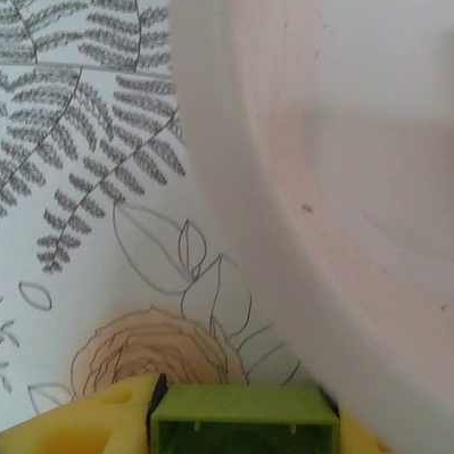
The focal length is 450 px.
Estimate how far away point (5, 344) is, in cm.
10.2
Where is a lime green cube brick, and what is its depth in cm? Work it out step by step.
Location: (258, 443)
Endpoints: (151, 442), (338, 442)
Span in pixels = 338 - 151 = 187 px
Actual span ≈ 3.3 cm
Distance from the camera = focal length × actual span / span in pixels = 450 × 3.3 / 187 = 7.9 cm
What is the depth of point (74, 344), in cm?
10.1
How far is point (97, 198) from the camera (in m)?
0.10
